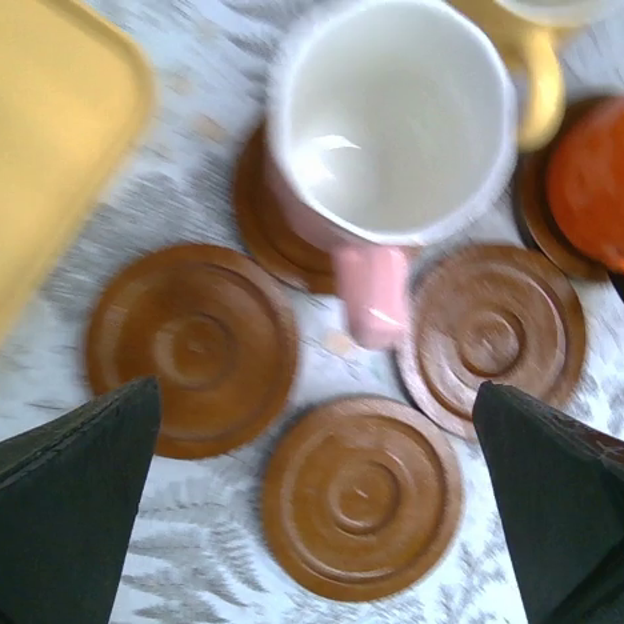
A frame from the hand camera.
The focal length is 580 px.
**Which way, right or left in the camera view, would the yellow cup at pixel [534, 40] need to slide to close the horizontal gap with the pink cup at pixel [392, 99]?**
left

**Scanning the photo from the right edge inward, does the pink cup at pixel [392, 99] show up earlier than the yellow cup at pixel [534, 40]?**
no

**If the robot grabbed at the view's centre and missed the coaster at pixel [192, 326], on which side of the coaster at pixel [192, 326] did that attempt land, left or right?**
right

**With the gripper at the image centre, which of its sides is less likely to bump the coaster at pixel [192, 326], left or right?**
right

